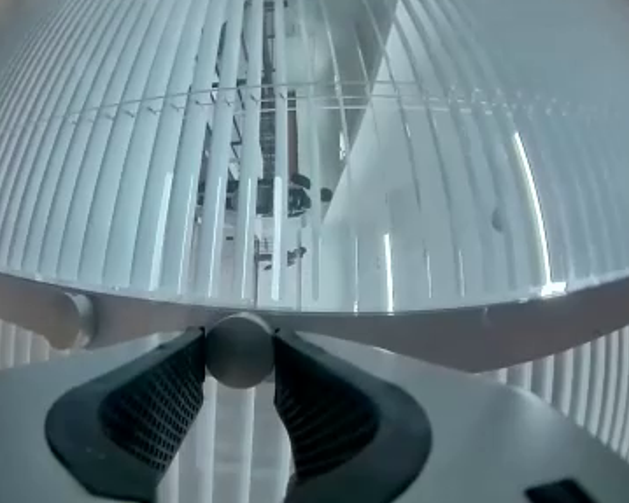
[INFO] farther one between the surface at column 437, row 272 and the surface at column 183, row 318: The surface at column 437, row 272
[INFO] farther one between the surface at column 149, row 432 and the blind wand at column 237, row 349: The blind wand at column 237, row 349
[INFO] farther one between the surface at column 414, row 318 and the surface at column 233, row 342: The surface at column 414, row 318
